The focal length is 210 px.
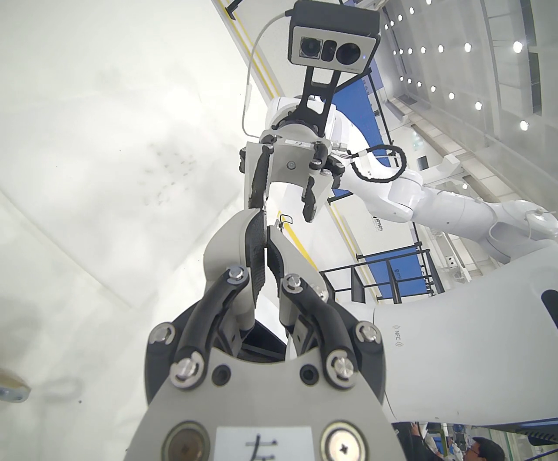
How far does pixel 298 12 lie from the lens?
142mm

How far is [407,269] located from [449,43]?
5239mm

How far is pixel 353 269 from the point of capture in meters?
2.323

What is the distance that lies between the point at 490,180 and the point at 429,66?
338.5 cm

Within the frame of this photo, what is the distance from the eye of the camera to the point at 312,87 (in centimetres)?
21.5

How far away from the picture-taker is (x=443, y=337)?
1.094 feet

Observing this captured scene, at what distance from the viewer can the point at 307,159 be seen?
20.0 cm

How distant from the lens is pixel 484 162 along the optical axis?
452.0 centimetres

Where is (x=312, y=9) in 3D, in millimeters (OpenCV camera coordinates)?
(30, -164, 143)

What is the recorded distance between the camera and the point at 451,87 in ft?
15.900

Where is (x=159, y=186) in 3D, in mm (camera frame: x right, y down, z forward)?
(-144, -57, 264)

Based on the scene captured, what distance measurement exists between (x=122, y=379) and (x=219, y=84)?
529 millimetres

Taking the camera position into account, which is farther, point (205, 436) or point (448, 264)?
point (448, 264)

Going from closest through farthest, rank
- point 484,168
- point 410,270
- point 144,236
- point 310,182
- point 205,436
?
point 205,436 < point 310,182 < point 144,236 < point 410,270 < point 484,168

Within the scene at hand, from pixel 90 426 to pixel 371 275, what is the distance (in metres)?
5.015

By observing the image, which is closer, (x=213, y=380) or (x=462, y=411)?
(x=213, y=380)

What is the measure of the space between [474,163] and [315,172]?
6.795 metres

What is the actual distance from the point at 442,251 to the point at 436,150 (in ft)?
9.128

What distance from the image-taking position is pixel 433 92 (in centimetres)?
551.3

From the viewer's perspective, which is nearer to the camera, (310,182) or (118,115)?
(310,182)

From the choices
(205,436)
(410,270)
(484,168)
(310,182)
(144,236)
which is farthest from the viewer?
(484,168)

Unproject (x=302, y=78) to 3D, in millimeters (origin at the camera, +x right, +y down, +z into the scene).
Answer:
(388, -1938, 2581)

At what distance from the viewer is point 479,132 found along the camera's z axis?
470.4cm
